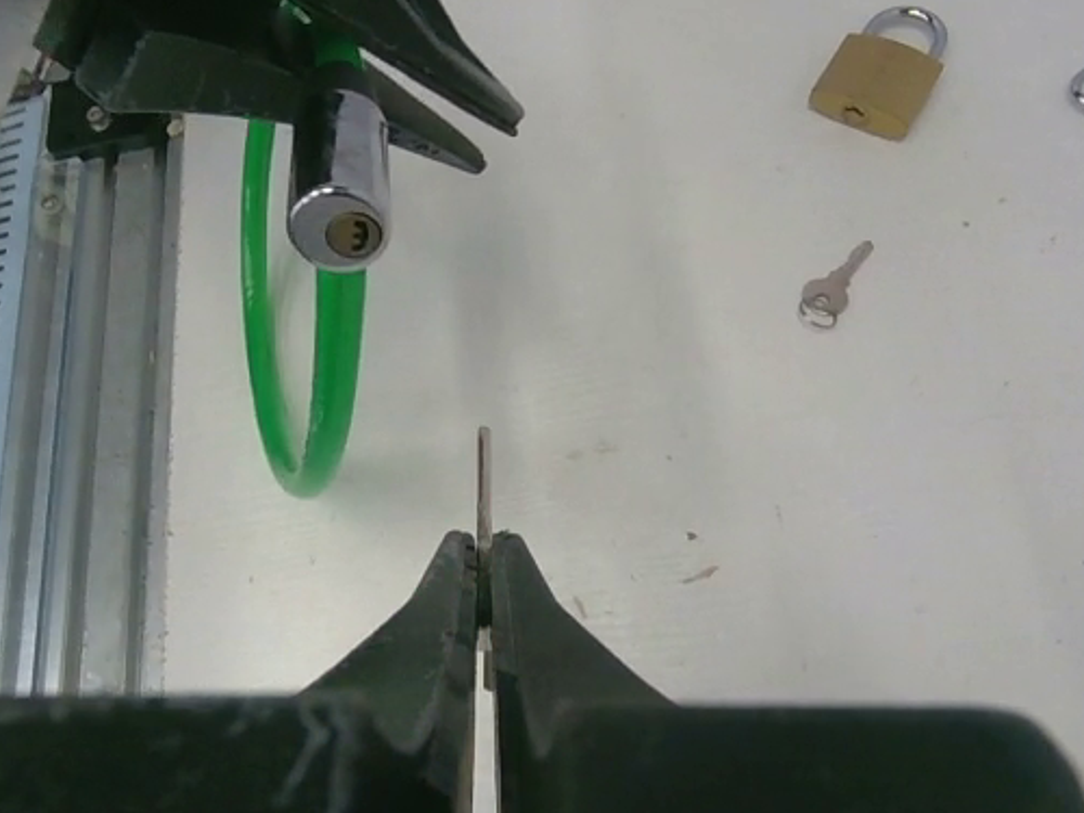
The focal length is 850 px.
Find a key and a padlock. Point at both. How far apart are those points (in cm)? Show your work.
Key: pixel (822, 295), depth ≈ 37.4 cm
Padlock: pixel (874, 85), depth ≈ 38.8 cm
Gap across the image ≈ 10.5 cm
Depth gap = 38.8 − 37.4 = 1.4 cm
Distance = √(gap across the image² + depth gap²) = √(10.5² + 1.4²) = 10.6 cm
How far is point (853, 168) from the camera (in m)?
0.393
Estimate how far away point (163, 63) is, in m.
0.186
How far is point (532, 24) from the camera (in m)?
0.454
